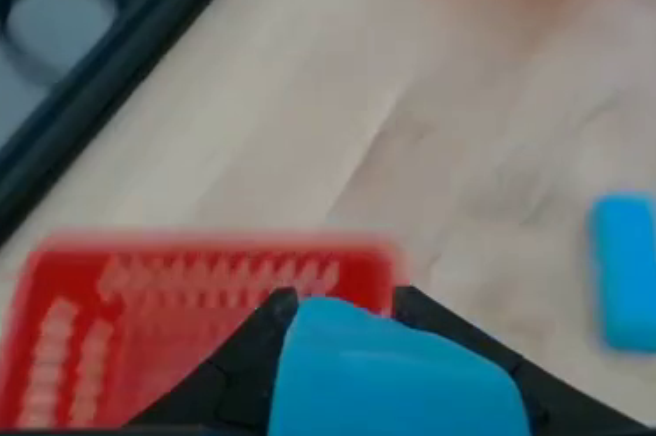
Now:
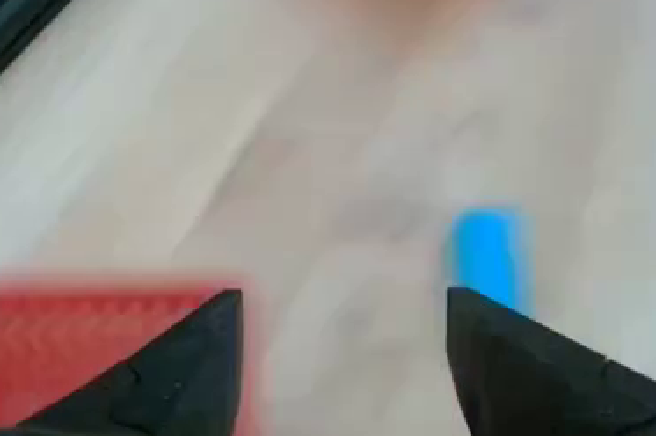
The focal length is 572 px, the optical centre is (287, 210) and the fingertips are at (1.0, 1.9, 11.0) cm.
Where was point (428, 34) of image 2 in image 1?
[561, 19]
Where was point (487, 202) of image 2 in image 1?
[627, 189]
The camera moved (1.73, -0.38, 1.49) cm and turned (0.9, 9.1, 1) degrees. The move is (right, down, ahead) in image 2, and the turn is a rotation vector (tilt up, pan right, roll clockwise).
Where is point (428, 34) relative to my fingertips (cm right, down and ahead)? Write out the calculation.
Same point in image 1: (561, 19)
Lens distortion: small, but there's too little parallax to triangulate reliably
Estimated depth ≈ 27.0 cm
Right of the camera = (x - centre x) * depth / focal length = (428 - 287) * 27.0 / 572 = 6.7 cm
Down from the camera = (y - centre y) * depth / focal length = (34 - 210) * 27.0 / 572 = -8.3 cm
Offset = (right, down, depth) - fingertips = (6.7, -8.3, 27.0) - (1.0, 1.9, 11.0) = (5.7, -10.2, 16.0) cm
Would closing now pinch that exact spot? no
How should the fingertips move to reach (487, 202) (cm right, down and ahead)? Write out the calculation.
Same point in image 1: (627, 189)
Lens distortion: small, but there's too little parallax to triangulate reliably
Estimated depth ≈ 23.0 cm
Right of the camera = (x - centre x) * depth / focal length = (487 - 287) * 23.0 / 572 = 8.0 cm
Down from the camera = (y - centre y) * depth / focal length = (202 - 210) * 23.0 / 572 = -0.3 cm
Offset = (right, down, depth) - fingertips = (8.0, -0.3, 23.0) - (1.0, 1.9, 11.0) = (7.0, -2.2, 12.0) cm
Would closing now pinch that exact spot? no
